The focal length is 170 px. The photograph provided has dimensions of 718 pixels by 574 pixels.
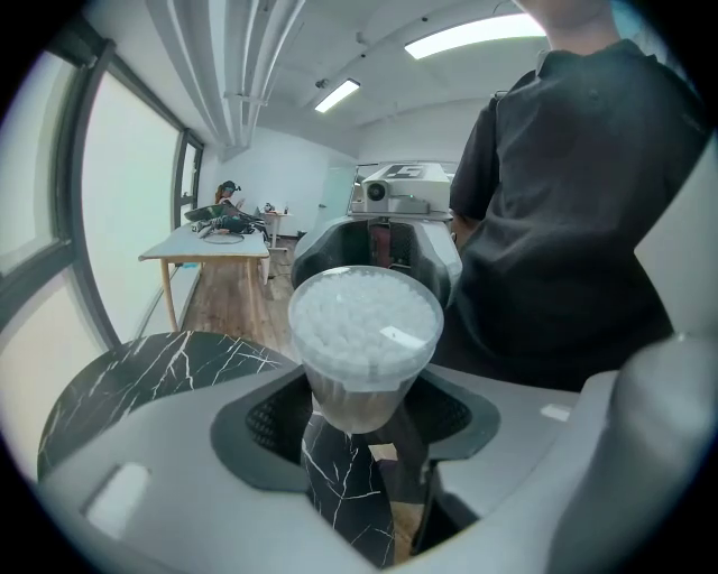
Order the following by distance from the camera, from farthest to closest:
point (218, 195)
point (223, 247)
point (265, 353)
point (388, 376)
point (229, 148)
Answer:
point (229, 148)
point (218, 195)
point (223, 247)
point (265, 353)
point (388, 376)

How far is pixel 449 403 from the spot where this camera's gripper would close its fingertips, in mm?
58

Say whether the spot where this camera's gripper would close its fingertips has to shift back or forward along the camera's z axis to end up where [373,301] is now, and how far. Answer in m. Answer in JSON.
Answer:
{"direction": "back", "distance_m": 0.035}

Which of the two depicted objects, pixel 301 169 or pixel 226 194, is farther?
pixel 301 169

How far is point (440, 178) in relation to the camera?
0.458ft

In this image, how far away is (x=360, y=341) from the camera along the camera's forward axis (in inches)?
2.42

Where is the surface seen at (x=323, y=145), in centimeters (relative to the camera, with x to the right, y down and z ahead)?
(-79.0, -327.6, 331.8)

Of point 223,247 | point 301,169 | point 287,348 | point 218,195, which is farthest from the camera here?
point 301,169

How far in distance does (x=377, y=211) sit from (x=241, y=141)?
408.5 cm

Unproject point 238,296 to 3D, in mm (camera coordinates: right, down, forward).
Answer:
(-1353, 156, 1698)

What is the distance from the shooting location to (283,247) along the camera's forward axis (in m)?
3.41

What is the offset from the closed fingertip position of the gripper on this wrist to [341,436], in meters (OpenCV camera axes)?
(-0.040, 0.272, 0.173)

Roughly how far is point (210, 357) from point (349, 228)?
497mm

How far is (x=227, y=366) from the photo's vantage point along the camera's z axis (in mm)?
347

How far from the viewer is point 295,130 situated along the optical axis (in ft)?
9.37

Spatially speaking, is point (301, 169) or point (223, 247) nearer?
point (223, 247)

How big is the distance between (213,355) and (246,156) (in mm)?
3985

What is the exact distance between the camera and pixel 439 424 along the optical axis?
69 millimetres

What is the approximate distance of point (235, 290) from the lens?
5.798 feet

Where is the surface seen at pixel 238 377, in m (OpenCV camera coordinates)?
(-0.292, 0.233, 0.335)

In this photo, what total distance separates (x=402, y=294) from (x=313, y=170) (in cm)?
440.0

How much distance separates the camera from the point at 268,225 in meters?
3.03

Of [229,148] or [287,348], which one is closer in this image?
[287,348]

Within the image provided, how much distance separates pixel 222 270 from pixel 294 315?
9.089 ft

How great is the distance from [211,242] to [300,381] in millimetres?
1310

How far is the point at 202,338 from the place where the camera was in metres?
0.38

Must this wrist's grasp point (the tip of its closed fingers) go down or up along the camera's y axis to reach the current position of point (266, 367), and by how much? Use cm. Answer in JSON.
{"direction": "down", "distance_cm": 16.9}
